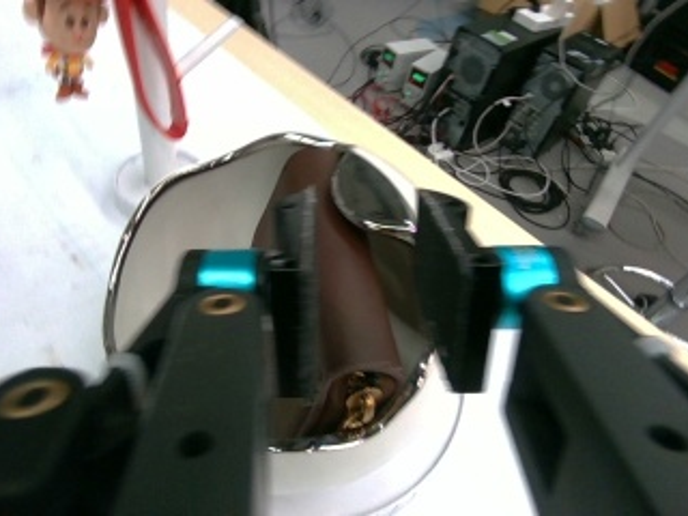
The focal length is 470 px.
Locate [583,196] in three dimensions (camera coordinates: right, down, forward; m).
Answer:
(0.781, -0.200, 1.545)

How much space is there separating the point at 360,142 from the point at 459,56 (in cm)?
124.2

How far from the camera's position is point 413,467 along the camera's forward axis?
20.7 centimetres

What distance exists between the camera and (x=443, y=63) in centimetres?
151.6

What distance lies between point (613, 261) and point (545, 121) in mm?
490

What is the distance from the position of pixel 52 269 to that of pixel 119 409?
0.225 meters

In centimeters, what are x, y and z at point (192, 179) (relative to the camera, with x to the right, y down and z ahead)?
(-6.3, -3.3, 19.1)

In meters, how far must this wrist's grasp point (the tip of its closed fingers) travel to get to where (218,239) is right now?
0.112

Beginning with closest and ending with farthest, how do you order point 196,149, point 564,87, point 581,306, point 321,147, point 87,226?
point 581,306 < point 321,147 < point 87,226 < point 196,149 < point 564,87

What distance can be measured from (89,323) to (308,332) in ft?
0.627

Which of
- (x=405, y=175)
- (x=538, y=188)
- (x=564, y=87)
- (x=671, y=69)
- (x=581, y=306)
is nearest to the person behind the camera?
(x=581, y=306)

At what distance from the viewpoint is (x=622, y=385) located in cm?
5.7

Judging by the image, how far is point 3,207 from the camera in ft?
0.879

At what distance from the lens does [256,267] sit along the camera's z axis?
84mm

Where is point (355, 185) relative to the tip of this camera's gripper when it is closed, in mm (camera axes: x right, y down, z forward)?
(-1, -32, 52)

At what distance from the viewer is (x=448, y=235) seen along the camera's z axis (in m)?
0.094

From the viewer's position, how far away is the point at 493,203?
1.452 meters

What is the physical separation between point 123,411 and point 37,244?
0.792 ft

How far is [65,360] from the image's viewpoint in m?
0.217

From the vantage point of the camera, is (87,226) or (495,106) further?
(495,106)

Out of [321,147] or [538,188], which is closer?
[321,147]

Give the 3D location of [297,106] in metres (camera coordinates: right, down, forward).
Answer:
(-0.040, -0.132, 0.405)

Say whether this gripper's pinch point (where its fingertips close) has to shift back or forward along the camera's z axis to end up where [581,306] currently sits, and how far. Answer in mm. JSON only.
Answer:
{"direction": "back", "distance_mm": 38}

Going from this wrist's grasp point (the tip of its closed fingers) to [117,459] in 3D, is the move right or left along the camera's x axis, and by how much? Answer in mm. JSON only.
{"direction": "left", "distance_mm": 35}

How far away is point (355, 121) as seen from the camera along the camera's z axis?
0.416m

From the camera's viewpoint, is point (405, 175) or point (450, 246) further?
point (405, 175)

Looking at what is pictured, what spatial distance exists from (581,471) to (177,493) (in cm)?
4.6
